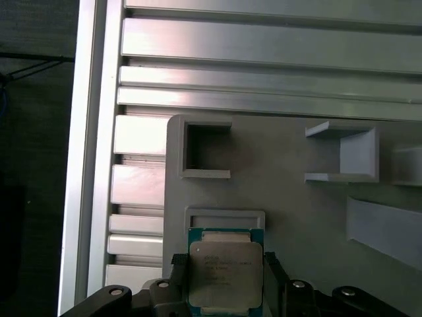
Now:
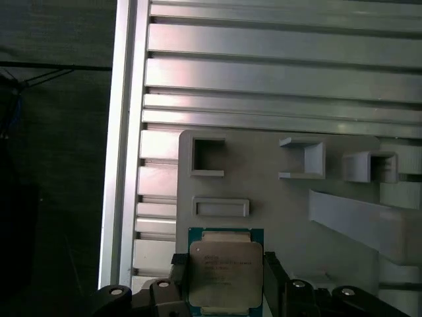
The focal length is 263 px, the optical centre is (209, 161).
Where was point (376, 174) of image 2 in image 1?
out of view
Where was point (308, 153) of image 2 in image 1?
[349, 146]
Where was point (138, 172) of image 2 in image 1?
[112, 172]
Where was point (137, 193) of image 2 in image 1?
[110, 202]
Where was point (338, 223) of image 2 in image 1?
[407, 251]
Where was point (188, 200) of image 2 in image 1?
[180, 212]
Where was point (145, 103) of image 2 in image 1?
[121, 78]
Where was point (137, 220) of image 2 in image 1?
[110, 238]
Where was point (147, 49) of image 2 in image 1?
[124, 6]
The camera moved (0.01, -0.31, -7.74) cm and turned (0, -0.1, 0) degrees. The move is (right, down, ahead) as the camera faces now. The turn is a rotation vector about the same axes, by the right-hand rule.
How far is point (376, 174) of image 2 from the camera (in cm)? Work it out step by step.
Match in image 1: out of view, so can't triangulate
Estimated depth ≈ 26.2 cm
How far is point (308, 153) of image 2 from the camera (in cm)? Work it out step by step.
Match in image 1: (349, 146)
Lens distortion: small
Without the rotation = (349, 146) rotated by (0, 0.1, 0) degrees = (350, 146)
Parallax in x = 350 − 308 = 42 px
Pixels from centre = 350 − 209 = 141 px
Depth = (focal length × move right − pixels from centre × move ahead) ÷ parallax = (263 × 0.01 − 141 × (-7.74)) ÷ 42 = (2.63 − (-1091.34)) ÷ 42 = 1093.97 ÷ 42 = 26.0 cm
